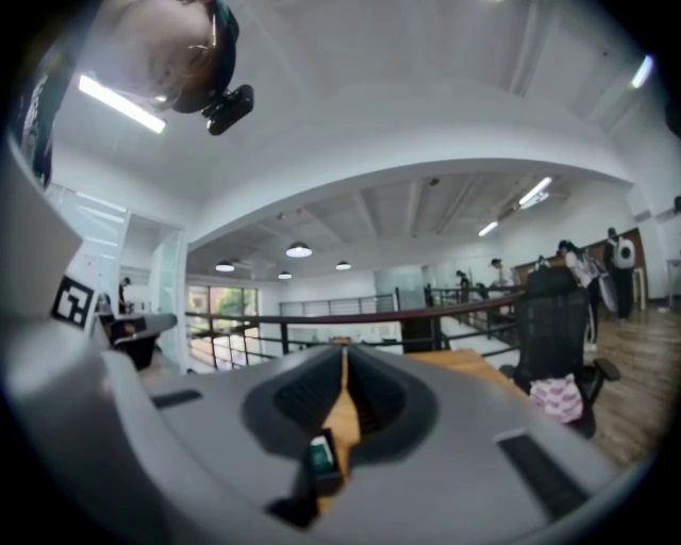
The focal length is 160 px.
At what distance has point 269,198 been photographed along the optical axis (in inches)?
59.64

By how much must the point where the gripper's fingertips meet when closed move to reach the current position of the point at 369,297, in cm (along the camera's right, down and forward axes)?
(102.8, 106.6, 610.7)

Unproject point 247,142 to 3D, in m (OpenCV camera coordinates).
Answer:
(-1.575, -2.076, 1.980)

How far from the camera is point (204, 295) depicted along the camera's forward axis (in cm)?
487.0

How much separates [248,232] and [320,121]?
4309 mm

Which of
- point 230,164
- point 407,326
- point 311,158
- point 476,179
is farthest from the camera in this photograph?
point 407,326

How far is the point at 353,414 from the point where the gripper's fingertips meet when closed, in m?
0.52

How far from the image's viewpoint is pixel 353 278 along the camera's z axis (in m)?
6.56

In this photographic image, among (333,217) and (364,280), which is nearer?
(333,217)

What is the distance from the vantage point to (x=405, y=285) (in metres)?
6.18

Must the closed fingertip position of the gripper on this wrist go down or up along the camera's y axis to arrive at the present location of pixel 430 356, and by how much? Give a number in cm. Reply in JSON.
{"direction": "down", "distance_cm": 43.5}

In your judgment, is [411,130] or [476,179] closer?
[411,130]

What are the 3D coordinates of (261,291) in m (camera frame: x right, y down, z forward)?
(-3.634, 0.969, 6.576)

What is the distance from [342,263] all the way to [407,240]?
2.74 meters

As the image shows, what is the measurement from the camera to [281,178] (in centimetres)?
152.3

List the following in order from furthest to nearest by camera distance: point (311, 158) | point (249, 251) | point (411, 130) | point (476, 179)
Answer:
1. point (249, 251)
2. point (476, 179)
3. point (311, 158)
4. point (411, 130)

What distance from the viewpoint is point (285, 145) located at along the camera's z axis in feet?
5.38

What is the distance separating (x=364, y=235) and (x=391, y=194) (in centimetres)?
243.1

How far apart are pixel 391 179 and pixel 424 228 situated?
5.14 meters

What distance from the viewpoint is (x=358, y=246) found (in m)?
6.58

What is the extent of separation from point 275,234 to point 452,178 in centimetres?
540.8

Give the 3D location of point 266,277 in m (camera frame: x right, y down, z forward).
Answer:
(-2.942, 0.311, 5.761)

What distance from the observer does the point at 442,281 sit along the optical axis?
5425 mm

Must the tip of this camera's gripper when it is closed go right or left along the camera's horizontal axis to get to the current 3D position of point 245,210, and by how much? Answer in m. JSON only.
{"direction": "left", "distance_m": 1.132}

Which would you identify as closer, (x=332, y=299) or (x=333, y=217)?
(x=333, y=217)

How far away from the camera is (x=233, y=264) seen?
4.52 meters

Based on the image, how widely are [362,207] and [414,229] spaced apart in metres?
2.56
